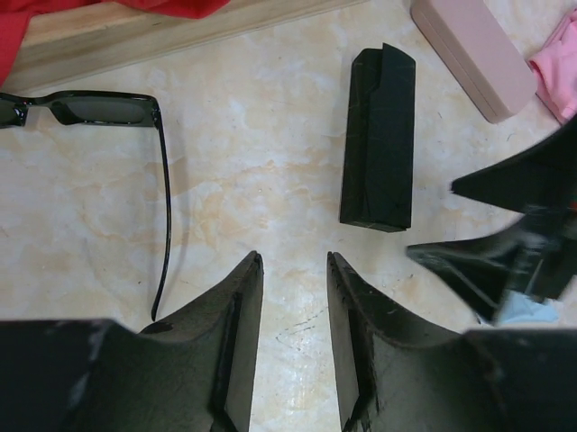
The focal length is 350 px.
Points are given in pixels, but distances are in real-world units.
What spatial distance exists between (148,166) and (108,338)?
9.90 inches

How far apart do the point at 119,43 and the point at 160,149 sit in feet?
0.250

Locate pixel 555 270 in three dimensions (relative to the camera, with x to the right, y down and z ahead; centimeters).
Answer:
(14.9, 3.1, 19.8)

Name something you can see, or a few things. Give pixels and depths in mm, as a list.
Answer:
- black case [379,135]: 293 mm
- black sunglasses [90,108]: 232 mm

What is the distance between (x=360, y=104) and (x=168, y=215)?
0.186 m

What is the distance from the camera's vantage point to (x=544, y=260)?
18.7cm

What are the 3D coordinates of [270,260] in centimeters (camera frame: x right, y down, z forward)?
(-1.9, 3.6, 28.7)

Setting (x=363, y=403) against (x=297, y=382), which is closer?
(x=363, y=403)

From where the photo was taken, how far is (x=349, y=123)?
31.9cm

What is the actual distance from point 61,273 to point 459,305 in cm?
34.3

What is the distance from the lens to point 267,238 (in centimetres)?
28.8

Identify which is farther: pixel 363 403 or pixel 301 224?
pixel 301 224

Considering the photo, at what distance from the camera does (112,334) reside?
0.036 meters

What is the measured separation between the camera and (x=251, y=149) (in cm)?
29.5

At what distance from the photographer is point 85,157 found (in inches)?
9.84

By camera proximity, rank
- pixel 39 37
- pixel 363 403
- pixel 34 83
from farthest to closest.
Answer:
pixel 34 83
pixel 39 37
pixel 363 403

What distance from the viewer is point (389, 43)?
36.2 cm

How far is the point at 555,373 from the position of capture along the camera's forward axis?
0.102 feet
